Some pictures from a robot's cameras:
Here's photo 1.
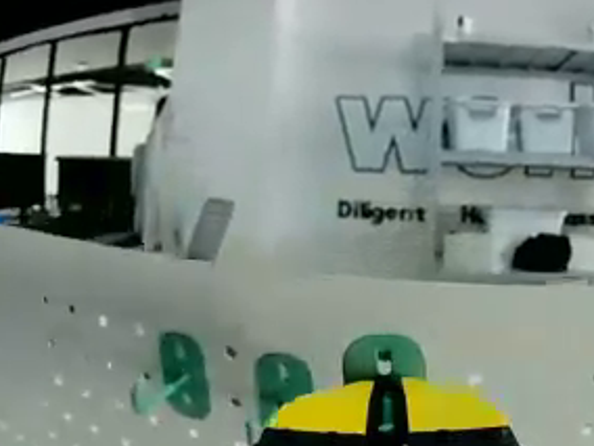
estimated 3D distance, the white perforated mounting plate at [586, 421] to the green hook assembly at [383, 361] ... 4.1 in
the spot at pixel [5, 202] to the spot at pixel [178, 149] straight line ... 51.2 in
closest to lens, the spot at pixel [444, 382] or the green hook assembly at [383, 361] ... The green hook assembly at [383, 361]
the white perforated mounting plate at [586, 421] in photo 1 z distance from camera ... 5.7 in
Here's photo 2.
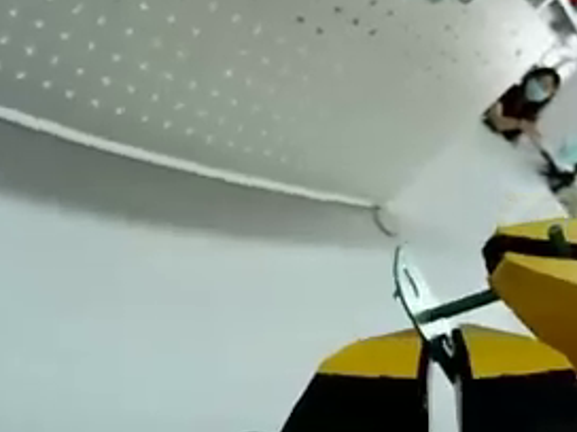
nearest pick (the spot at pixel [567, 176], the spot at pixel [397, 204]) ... The spot at pixel [397, 204]
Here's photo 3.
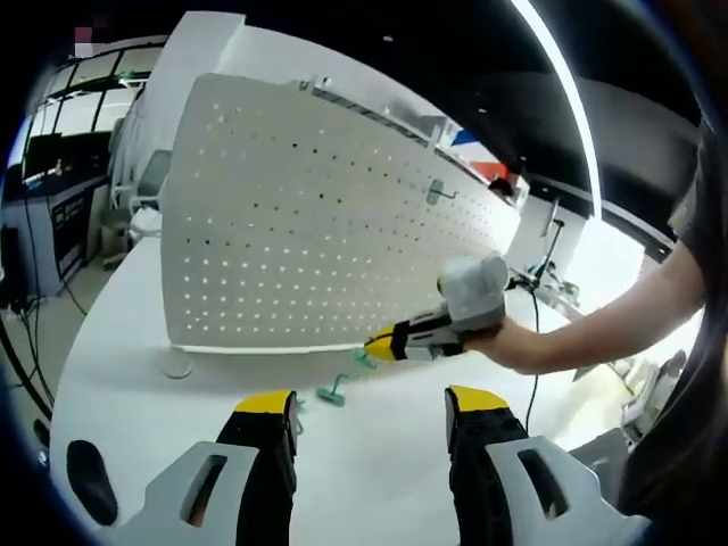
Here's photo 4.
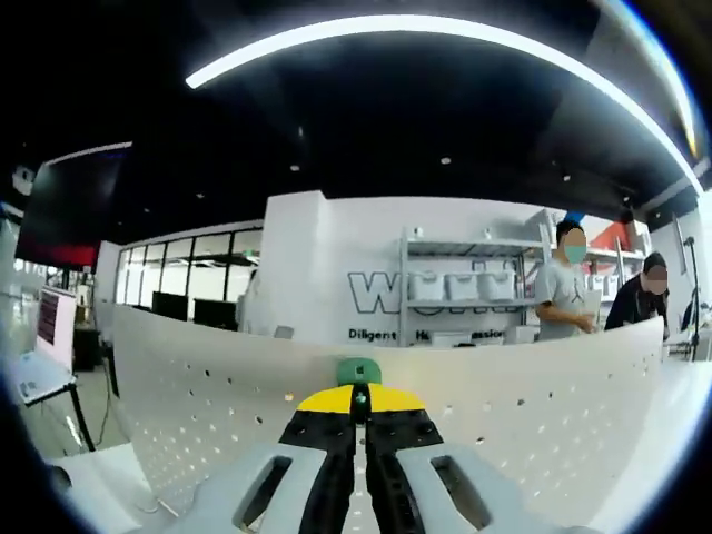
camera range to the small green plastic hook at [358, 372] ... 5.0 in
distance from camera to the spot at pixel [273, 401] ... 5.4 in
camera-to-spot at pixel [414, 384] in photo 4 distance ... 5.0 in
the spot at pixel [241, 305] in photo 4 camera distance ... 95.8 in
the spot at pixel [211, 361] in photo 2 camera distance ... 13.9 in
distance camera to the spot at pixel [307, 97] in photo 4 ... 58.0 in
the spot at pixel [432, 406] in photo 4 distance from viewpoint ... 4.8 in
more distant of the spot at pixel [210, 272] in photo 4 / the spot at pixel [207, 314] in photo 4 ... The spot at pixel [210, 272] in photo 4
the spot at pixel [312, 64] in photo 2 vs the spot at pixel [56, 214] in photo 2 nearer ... The spot at pixel [56, 214] in photo 2
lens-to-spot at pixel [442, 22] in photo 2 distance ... 16.7 in
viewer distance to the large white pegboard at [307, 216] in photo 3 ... 11.4 in
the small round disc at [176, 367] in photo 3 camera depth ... 9.7 in
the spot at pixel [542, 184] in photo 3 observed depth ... 155.7 in
